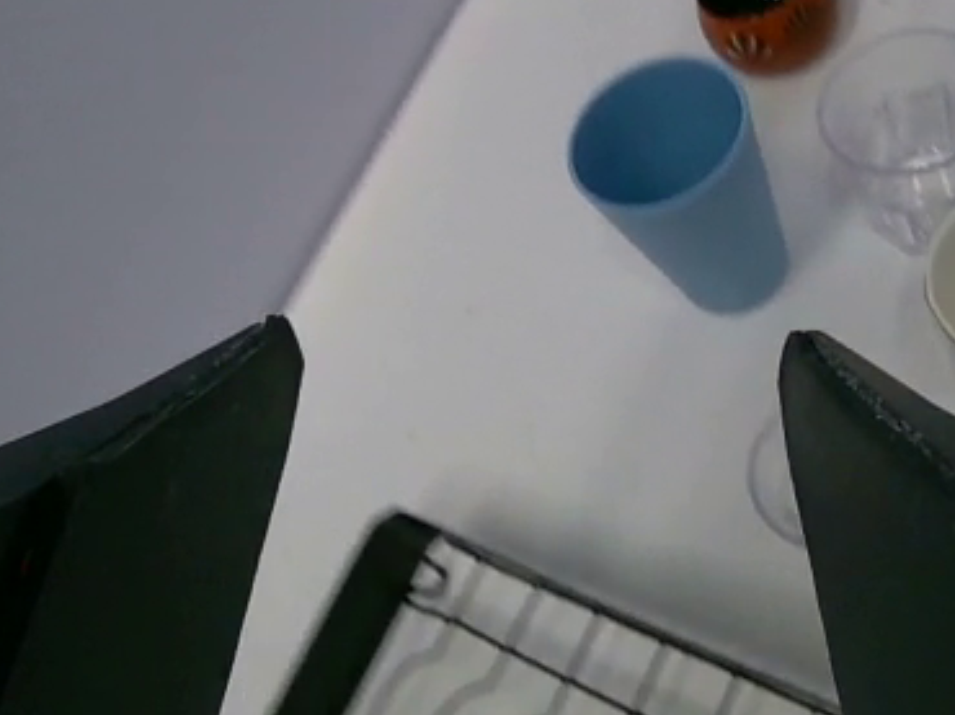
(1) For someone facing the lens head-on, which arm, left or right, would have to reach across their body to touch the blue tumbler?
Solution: right
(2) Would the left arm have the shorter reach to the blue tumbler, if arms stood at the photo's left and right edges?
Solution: no
